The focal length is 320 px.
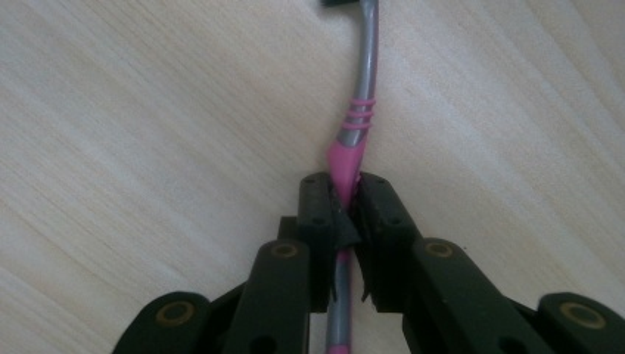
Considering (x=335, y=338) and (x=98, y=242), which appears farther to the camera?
(x=98, y=242)

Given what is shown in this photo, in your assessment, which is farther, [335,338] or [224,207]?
[224,207]

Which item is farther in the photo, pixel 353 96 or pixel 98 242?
pixel 98 242

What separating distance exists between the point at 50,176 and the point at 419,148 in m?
0.13

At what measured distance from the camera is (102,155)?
11.5 cm

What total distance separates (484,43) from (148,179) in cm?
12.3

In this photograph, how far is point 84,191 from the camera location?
0.12m

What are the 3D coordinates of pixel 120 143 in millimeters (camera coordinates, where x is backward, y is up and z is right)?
(-113, 12, -68)

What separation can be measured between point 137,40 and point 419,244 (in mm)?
106

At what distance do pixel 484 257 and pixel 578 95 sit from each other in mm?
63

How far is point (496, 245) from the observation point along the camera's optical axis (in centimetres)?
11.7

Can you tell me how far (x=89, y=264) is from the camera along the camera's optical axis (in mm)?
126

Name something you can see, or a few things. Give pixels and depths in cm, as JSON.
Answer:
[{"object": "desk", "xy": [146, 111], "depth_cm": 11.0}]

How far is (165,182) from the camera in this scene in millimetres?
116

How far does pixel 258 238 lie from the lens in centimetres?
12.0

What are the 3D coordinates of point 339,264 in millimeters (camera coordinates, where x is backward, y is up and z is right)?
(-94, -26, 8)

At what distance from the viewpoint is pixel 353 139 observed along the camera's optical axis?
88 mm

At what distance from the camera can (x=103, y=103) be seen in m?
0.11
